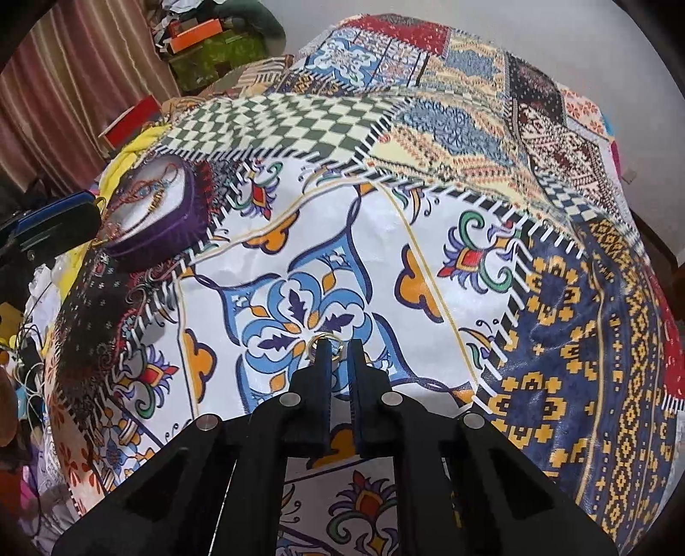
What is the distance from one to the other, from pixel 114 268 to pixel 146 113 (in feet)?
3.53

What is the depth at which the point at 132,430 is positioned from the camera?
0.352 feet

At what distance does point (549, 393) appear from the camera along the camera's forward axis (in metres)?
0.09

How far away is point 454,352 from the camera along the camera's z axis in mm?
122

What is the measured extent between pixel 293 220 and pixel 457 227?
3.70 inches

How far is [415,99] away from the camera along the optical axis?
0.23m

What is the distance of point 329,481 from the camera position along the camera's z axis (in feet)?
0.33

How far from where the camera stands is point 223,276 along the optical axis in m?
0.15

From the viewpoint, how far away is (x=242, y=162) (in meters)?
0.18

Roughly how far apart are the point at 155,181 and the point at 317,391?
21.5 cm

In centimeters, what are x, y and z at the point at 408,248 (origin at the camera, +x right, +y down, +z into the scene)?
(3.9, -1.8, 13.5)

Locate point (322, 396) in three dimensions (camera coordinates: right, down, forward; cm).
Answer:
(-0.4, 3.8, 8.4)

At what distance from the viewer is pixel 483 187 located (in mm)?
142

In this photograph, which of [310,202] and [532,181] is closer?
[310,202]

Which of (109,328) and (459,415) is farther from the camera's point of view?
(109,328)

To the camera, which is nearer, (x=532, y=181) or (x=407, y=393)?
(x=407, y=393)

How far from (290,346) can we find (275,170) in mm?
114
